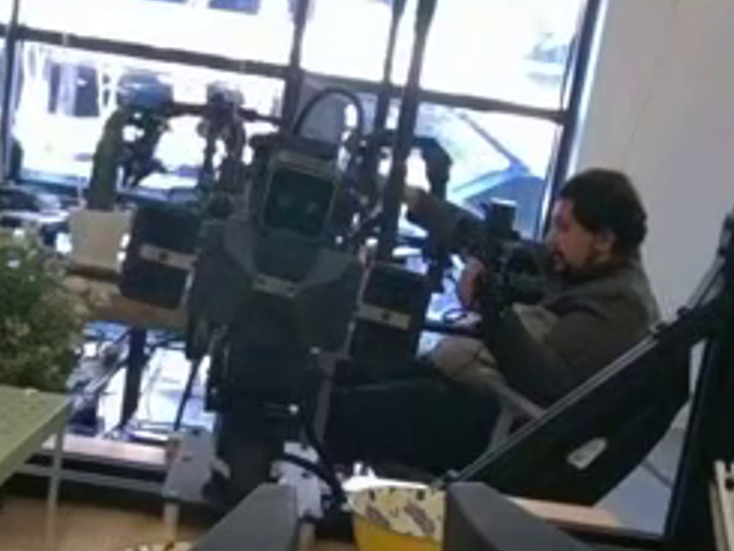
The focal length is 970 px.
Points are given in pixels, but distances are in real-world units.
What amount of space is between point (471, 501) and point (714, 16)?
13.199 ft

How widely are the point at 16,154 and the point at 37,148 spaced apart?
92 millimetres

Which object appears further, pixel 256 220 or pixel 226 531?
pixel 256 220

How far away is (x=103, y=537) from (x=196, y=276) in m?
0.224

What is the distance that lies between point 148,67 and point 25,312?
130.83 inches

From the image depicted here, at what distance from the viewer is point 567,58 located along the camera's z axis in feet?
12.727

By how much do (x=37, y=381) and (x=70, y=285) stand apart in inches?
3.46

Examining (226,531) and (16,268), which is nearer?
(226,531)

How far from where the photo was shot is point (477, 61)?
3.872 m

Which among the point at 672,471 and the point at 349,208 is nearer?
the point at 349,208

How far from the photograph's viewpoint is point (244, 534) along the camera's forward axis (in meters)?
0.088

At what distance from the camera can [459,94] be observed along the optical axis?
3.874m

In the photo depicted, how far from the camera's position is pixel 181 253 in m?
0.600

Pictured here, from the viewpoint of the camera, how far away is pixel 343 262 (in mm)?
602

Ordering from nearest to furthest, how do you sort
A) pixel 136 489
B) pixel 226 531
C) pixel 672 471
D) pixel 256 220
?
pixel 226 531
pixel 256 220
pixel 136 489
pixel 672 471

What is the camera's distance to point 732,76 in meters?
3.795

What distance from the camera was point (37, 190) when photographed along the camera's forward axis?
144.76 inches

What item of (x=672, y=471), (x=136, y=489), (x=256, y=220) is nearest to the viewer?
(x=256, y=220)

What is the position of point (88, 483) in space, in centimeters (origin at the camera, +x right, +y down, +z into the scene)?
(-21.9, 16.3, 73.7)

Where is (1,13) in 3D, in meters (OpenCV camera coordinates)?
(-1.417, -1.009, 3.743)

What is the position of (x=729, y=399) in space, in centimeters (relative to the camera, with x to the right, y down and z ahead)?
(27.8, 9.8, 76.8)

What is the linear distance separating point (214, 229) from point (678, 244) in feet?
11.271

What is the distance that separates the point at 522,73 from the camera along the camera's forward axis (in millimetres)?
3876
